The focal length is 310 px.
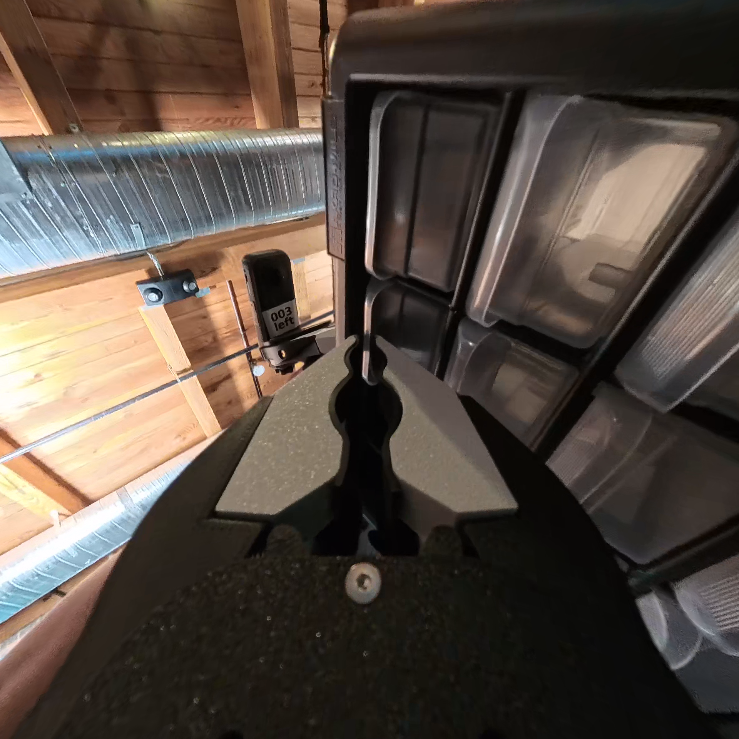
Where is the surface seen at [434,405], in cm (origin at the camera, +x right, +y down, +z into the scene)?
(1.9, 1.1, 9.2)

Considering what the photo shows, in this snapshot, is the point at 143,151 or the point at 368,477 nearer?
the point at 368,477

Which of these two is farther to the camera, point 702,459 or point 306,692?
point 702,459

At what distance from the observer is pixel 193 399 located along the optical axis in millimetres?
2798

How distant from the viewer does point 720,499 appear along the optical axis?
79mm

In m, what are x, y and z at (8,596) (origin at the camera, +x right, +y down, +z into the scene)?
(-2.427, 1.522, 2.083)

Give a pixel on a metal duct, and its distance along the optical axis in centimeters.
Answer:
(160,192), 144.8 centimeters

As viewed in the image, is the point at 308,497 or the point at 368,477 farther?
the point at 368,477

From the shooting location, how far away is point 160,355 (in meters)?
2.690

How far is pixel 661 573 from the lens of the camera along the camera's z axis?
0.099 m

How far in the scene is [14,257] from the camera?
4.047 ft

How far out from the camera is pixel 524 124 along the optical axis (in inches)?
2.90

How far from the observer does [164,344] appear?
7.770 ft

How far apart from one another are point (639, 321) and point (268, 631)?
9.9cm

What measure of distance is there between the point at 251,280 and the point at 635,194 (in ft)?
0.928

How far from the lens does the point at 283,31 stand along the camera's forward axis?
186.2 centimetres

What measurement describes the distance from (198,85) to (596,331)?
9.421 ft

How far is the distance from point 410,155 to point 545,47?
4.1 centimetres
